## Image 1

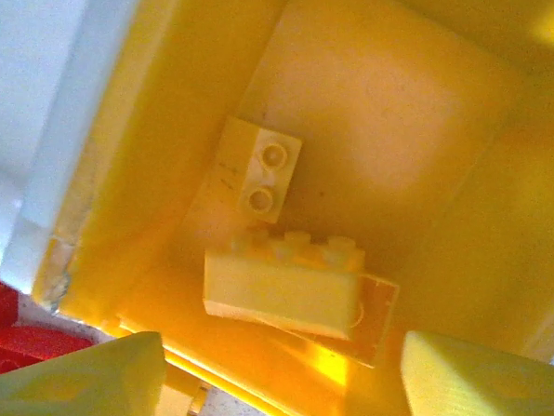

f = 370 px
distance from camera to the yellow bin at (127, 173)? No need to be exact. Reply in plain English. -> Depth: 98mm.
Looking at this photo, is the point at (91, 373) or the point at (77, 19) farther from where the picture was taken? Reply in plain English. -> It would be the point at (77, 19).
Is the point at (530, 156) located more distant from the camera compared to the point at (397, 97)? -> No.
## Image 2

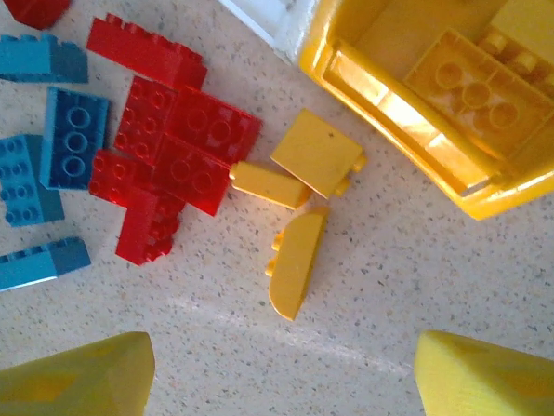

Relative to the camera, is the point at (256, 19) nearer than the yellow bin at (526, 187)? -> No.
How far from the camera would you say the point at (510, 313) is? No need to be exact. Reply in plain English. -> I'd say 204mm.
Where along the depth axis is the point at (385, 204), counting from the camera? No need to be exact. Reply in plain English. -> Around 214mm.
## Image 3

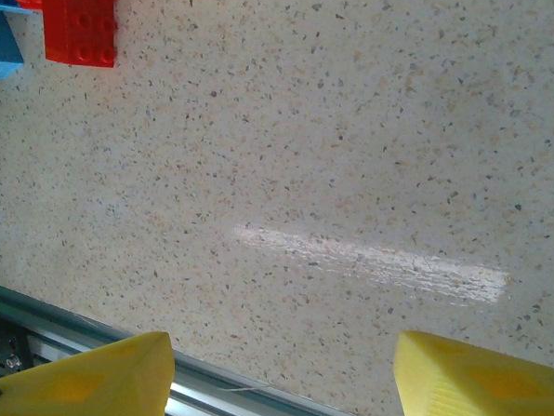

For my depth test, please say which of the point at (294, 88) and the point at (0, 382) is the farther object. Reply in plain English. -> The point at (294, 88).
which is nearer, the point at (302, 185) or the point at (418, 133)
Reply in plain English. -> Looks like the point at (418, 133).
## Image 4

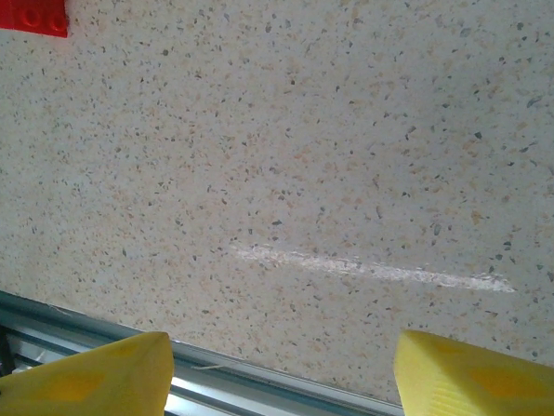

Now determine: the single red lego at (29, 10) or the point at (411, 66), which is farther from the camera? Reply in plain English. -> The single red lego at (29, 10) lies farther out.
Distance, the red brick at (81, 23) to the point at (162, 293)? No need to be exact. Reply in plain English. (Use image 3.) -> 179mm or so.
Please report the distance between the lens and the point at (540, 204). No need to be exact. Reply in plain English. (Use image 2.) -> Looks like 193mm.
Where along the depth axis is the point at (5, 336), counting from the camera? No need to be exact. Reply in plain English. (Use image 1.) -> Close to 176mm.
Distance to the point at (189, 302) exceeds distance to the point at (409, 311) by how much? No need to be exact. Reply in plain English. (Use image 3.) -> Approximately 68mm.
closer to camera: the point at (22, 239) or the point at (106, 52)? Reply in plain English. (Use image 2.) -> The nearer one is the point at (106, 52).
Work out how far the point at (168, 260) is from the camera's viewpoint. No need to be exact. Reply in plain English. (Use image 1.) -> Around 162mm.
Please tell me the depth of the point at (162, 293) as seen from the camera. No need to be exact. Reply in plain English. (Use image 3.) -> That's 268mm.
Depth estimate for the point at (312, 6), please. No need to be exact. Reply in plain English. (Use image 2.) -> The point at (312, 6) sits about 156mm away.
